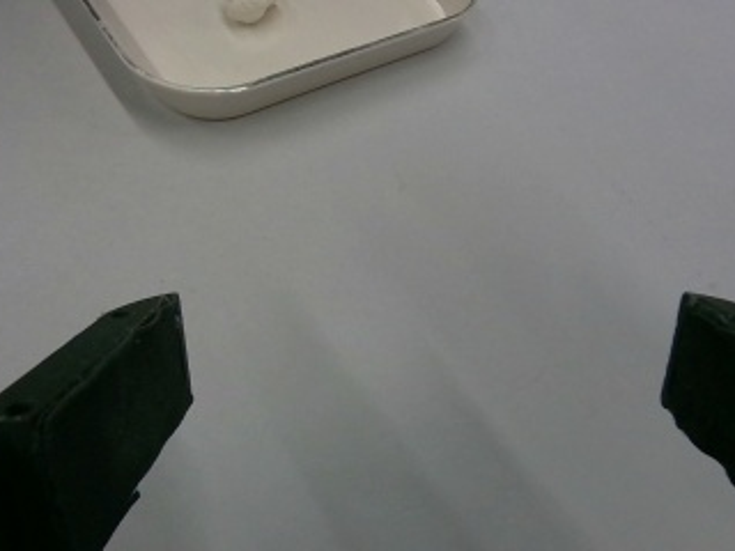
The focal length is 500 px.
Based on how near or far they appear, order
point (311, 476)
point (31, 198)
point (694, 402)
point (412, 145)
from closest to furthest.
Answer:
point (694, 402) → point (311, 476) → point (31, 198) → point (412, 145)

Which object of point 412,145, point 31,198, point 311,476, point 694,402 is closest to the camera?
point 694,402

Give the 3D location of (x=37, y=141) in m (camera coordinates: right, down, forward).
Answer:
(-0.104, -0.042, 0.158)

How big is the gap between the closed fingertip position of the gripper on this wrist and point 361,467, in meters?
0.047

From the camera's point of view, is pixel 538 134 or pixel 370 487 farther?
pixel 538 134

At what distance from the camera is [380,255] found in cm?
16.0

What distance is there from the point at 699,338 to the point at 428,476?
7.8 centimetres

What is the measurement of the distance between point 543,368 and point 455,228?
5.4 cm

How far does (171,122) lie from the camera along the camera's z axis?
17.1 centimetres

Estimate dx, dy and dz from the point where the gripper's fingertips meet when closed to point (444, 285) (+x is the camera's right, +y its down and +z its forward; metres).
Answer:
(0.013, -0.003, 0.046)

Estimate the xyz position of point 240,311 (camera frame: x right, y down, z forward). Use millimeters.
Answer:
(-36, 10, 143)

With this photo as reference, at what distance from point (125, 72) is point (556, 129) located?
0.548 feet

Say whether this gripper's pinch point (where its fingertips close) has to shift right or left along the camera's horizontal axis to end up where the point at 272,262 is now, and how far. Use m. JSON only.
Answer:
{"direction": "left", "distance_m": 0.040}

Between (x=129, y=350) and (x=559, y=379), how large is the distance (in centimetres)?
12.2

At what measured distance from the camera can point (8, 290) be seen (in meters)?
0.134

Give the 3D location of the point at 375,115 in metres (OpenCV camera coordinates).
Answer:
(0.003, -0.061, 0.190)

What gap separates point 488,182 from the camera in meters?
0.183

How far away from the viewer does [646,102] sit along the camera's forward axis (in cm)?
22.4

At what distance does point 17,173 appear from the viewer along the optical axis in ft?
0.496

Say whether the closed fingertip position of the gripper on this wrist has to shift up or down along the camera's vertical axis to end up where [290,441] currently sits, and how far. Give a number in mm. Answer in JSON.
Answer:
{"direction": "down", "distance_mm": 36}

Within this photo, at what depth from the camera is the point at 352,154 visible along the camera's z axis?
17.8cm

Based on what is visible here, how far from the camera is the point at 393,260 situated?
0.160 metres

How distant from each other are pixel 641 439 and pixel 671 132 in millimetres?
145

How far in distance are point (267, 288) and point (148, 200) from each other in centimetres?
4.7

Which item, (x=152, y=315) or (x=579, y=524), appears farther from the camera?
(x=579, y=524)

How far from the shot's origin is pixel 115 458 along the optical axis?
0.226 ft

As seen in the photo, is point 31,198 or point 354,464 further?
point 31,198
